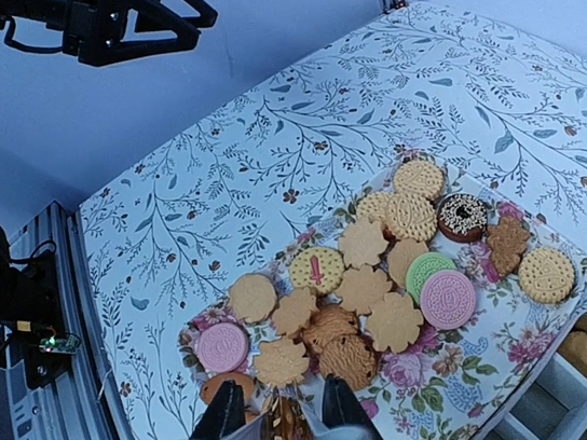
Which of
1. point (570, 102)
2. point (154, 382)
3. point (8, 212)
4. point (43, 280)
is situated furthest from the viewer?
point (8, 212)

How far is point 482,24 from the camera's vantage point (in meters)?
0.480

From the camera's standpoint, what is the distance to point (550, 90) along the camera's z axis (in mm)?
358

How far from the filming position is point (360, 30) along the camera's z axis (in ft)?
1.827

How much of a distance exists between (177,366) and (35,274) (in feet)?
0.891

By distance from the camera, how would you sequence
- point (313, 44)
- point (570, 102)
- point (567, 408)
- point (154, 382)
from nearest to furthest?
1. point (567, 408)
2. point (154, 382)
3. point (570, 102)
4. point (313, 44)

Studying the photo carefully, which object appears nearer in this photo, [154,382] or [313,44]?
[154,382]

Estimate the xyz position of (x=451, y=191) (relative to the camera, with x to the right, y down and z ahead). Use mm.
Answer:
(147, -26, 320)

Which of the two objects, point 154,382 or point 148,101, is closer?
point 154,382

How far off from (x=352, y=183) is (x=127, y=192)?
0.303 m

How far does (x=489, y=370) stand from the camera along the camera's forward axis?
0.221 meters

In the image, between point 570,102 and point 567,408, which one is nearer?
point 567,408

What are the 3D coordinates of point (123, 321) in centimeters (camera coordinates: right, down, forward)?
(-17.3, 10.6, 33.9)

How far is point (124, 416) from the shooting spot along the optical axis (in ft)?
0.936

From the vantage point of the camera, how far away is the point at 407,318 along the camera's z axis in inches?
9.76

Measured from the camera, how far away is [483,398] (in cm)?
21.1

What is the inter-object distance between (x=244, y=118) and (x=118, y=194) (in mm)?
206

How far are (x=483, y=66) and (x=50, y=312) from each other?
0.629 metres

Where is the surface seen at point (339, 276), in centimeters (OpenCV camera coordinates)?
(3.7, 4.6, 29.4)

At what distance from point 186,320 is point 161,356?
0.041 meters

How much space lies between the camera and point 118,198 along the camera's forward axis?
464mm

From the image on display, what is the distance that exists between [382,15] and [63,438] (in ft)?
2.628

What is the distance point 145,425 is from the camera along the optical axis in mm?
265
